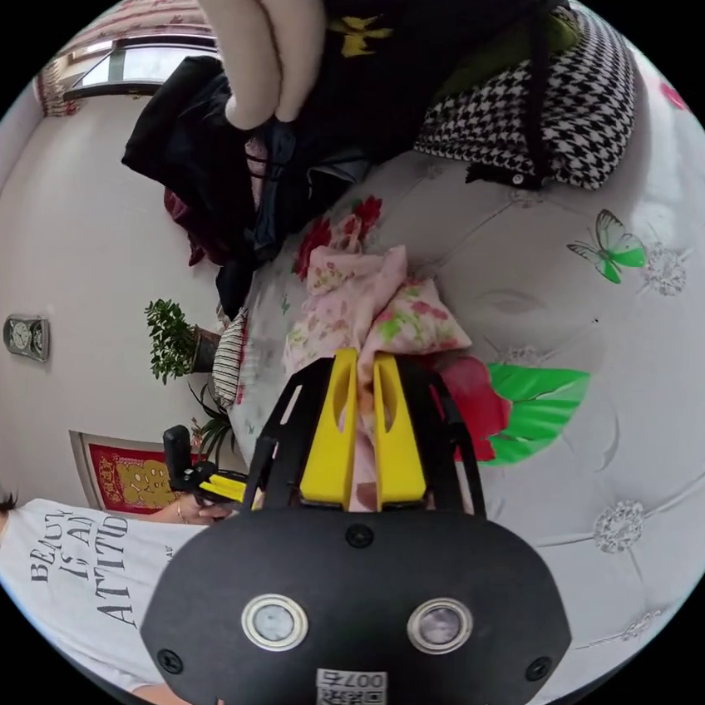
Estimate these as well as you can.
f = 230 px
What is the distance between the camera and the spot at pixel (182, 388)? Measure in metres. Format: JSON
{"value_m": 1.321}
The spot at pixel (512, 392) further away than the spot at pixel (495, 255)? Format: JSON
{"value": false}
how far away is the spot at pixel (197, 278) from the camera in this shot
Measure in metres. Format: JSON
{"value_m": 1.307}
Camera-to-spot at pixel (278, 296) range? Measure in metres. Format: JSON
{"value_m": 0.538}
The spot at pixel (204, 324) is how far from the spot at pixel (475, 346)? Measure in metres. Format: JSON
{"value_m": 1.655}
